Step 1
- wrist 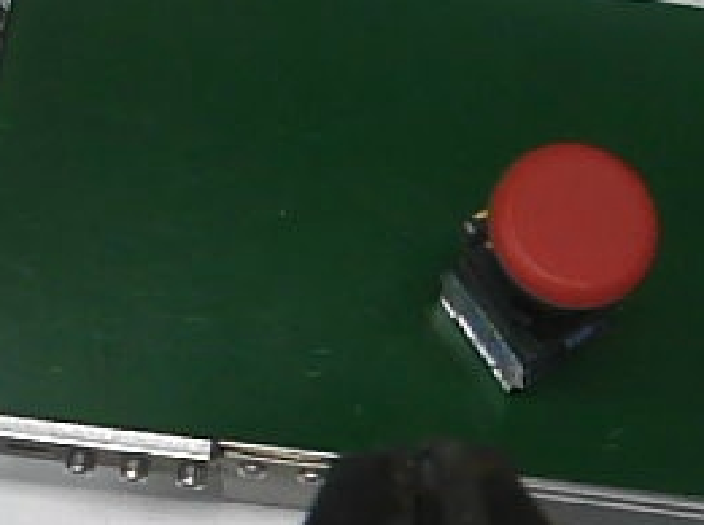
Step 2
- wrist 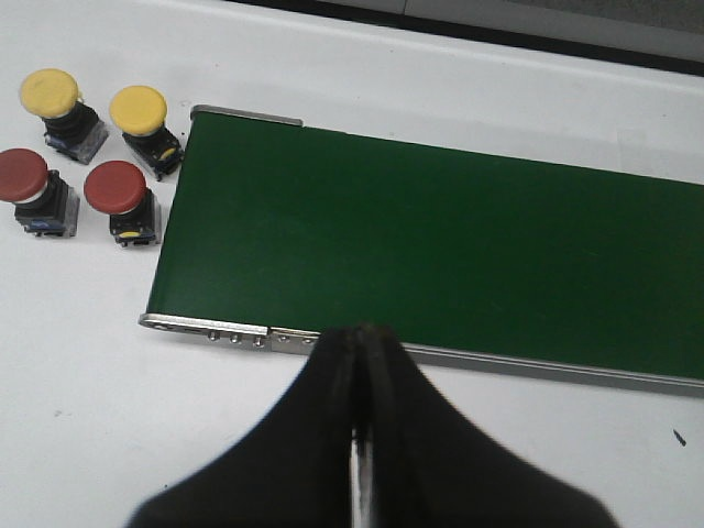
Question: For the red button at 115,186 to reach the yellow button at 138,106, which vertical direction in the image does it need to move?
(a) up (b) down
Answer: a

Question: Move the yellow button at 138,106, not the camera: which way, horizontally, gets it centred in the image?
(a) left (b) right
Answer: b

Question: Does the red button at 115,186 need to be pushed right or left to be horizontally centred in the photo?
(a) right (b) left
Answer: a

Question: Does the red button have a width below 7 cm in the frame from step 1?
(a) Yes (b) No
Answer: a

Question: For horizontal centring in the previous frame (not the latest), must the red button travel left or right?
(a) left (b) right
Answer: a

